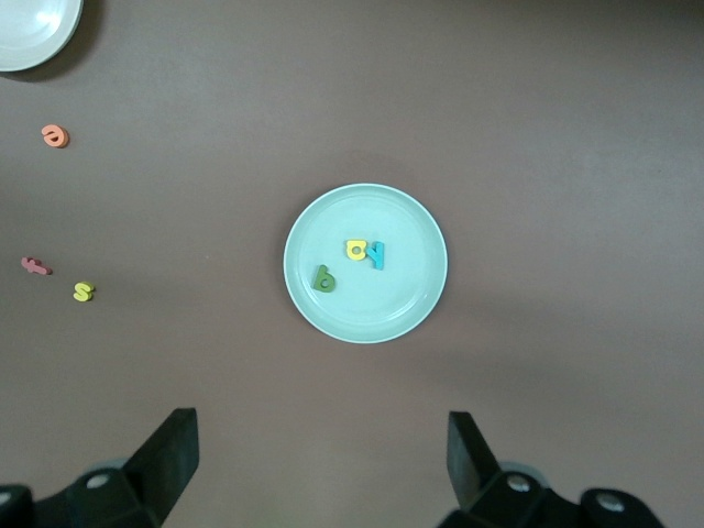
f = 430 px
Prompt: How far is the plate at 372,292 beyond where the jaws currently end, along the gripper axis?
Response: approximately 37.9 centimetres

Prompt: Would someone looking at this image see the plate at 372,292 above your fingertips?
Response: yes

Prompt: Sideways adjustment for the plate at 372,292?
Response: right by 3.7 centimetres

